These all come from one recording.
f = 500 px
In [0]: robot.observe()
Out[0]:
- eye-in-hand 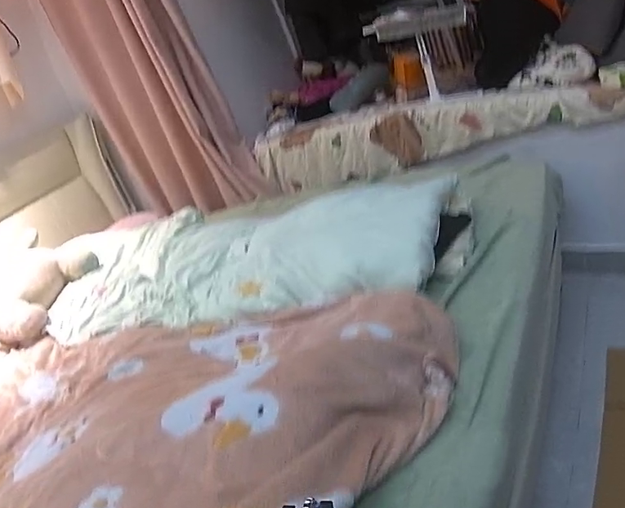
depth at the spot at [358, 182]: 191 centimeters
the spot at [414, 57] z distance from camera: 173 centimeters
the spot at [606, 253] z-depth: 157 centimeters
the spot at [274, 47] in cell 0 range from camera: 249 centimeters
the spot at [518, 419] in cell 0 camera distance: 61 centimeters
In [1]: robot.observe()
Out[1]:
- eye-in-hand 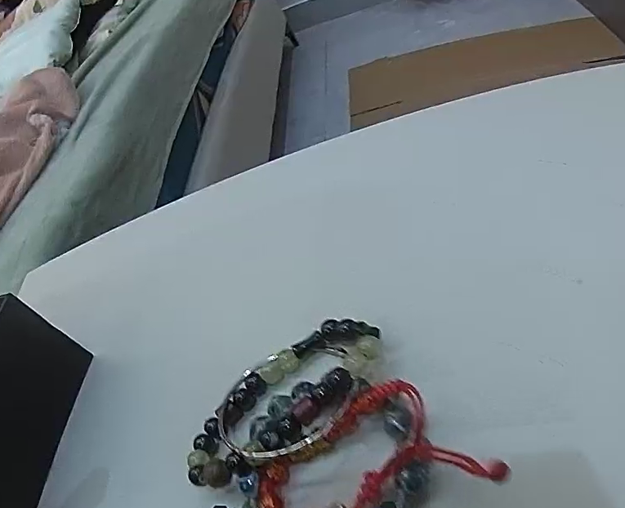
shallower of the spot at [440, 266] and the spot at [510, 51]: the spot at [440, 266]
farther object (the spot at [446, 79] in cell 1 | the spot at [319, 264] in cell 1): the spot at [446, 79] in cell 1
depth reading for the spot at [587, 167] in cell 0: 150 centimeters
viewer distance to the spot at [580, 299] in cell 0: 151 centimeters
